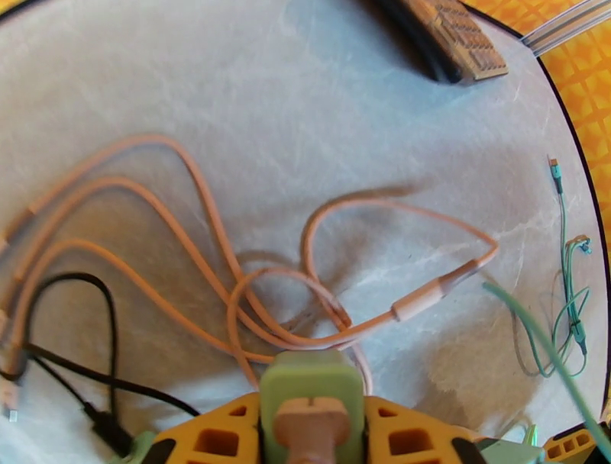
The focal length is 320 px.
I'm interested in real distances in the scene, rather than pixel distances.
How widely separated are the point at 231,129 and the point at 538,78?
457 millimetres

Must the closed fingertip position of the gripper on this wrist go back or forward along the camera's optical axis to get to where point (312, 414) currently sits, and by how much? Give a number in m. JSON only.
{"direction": "back", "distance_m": 0.027}

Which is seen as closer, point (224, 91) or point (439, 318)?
point (224, 91)

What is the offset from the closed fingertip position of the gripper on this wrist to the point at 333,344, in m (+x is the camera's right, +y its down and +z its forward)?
(0.009, -0.004, 0.049)

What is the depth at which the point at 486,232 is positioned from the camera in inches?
7.74

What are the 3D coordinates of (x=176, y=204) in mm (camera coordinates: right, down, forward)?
(-55, -17, 126)

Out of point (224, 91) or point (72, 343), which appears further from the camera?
point (224, 91)

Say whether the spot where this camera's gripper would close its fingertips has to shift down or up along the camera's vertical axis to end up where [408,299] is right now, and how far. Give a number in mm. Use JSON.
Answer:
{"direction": "up", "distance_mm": 27}

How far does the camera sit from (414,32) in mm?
154

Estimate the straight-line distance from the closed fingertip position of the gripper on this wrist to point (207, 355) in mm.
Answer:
54

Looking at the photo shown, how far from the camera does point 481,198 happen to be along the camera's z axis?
20.0cm

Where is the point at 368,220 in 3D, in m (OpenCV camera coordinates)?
(0.030, -0.012, 0.160)

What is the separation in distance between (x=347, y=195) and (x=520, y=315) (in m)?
0.172

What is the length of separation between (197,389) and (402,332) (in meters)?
0.104

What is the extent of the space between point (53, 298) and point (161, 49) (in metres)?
0.132

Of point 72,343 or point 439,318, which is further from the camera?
point 439,318

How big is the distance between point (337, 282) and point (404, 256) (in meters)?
0.043

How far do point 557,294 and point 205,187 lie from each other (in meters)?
0.313

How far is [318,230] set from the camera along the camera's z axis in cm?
14.9

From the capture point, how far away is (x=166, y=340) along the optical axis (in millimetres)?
117

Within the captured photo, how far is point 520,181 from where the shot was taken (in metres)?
0.229

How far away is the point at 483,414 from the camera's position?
0.177 meters

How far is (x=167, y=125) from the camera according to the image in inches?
5.07

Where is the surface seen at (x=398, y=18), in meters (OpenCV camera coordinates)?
(0.057, -0.145, 0.159)

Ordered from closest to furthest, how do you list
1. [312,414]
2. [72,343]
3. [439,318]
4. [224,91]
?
[312,414]
[72,343]
[224,91]
[439,318]

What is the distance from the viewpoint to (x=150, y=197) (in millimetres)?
120

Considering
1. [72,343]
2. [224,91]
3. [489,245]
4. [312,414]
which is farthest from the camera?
[489,245]
